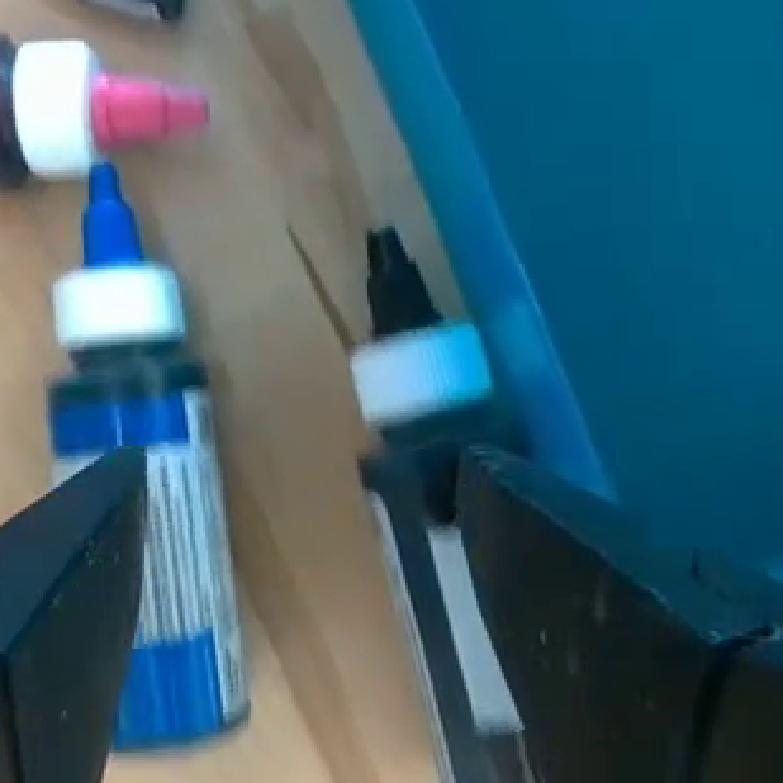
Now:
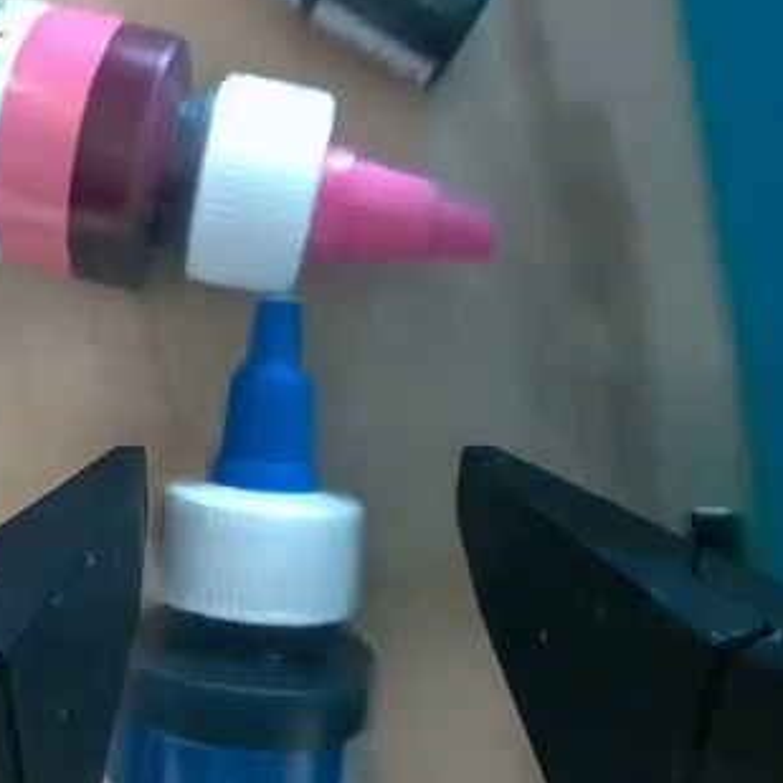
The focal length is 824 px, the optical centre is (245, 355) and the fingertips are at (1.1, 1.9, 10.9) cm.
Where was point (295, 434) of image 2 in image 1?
[127, 238]
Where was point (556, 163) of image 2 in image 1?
[263, 50]
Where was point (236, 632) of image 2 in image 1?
[113, 351]
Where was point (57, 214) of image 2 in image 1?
out of view
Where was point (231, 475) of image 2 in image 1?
[90, 266]
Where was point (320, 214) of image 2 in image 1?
[93, 115]
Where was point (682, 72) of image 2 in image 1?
out of view
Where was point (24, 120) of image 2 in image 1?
out of view
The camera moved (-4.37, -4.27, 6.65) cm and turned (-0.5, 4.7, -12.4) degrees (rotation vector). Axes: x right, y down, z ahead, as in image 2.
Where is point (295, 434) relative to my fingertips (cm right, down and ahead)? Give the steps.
In image 1: (127, 238)
Lens distortion: small
With the camera's turn undone = (127, 238) rotated by (0.5, -4.7, 12.4) degrees = (87, 199)
Disparity in y = 199 − 434 = -235 px
Pixels from centre = 199 − 355 = -156 px
Depth = (focal length × move down − pixels from centre × move ahead) ÷ disparity = (824 × (-4.27) − (-156) × 6.65) ÷ (-235) = (-3518.48 − (-1037.4)) ÷ (-235) = -2481.08 ÷ (-235) = 10.6 cm
Right of the camera = (x − centre x) × depth ÷ focal length = (295 − 245) × 10.6 ÷ 824 = 0.6 cm
Down from the camera = (y − centre y) × depth ÷ focal length = (434 − 355) × 10.6 ÷ 824 = 1.0 cm
Offset = (right, down, depth) − fingertips = (0.6, 1.0, 10.6) − (1.1, 1.9, 10.9) = (-0.5, -0.9, -0.3) cm
Would the fingertips close on that exact spot? yes
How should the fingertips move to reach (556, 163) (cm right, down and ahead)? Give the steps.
In image 1: (263, 50)
Lens distortion: small
With the camera's turn undone = (263, 50) rotated by (0.5, -4.7, 12.4) degrees = (262, 46)
Disparity in x = 262 − 556 = -294 px
Pixels from centre = 262 − 245 = 17 px
Depth = (focal length × move right − pixels from centre × move ahead) ÷ disparity = (824 × (-4.37) − 17 × 6.65) ÷ (-294) = (-3600.88 − 113.05) ÷ (-294) = -3713.93 ÷ (-294) = 12.6 cm
Right of the camera = (x − centre x) × depth ÷ focal length = (556 − 245) × 12.6 ÷ 824 = 4.8 cm
Down from the camera = (y − centre y) × depth ÷ focal length = (163 − 355) × 12.6 ÷ 824 = -2.9 cm
Offset = (right, down, depth) − fingertips = (4.8, -2.9, 12.6) − (1.1, 1.9, 10.9) = (3.7, -4.8, 1.7) cm
Would the fingertips close on that exact spot? no
